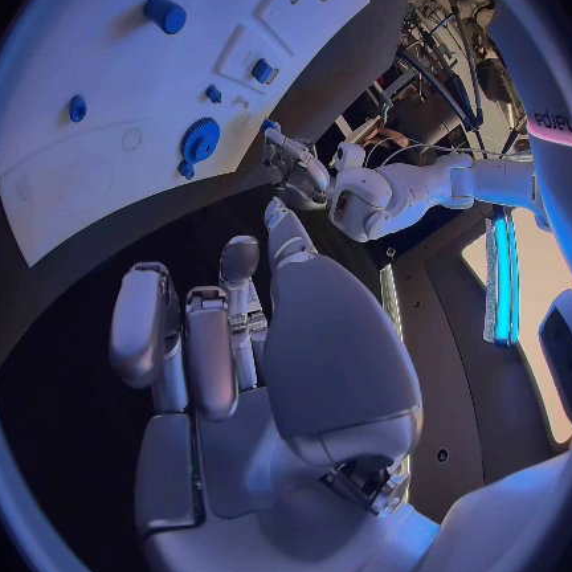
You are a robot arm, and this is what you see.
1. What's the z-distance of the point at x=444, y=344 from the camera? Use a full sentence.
Relative to the camera, the point at x=444, y=344 sits at a depth of 115.4 cm.
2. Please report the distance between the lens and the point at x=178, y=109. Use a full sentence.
The distance between the lens and the point at x=178, y=109 is 13.7 cm.
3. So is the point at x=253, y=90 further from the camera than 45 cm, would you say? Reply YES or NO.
NO
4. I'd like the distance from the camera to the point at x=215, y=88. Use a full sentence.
The distance from the camera to the point at x=215, y=88 is 14.8 cm.
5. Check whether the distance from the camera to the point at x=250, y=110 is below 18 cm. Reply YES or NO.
NO
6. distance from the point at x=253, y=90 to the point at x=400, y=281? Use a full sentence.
In the real scene, the point at x=253, y=90 and the point at x=400, y=281 are separated by 254.5 cm, point to point.
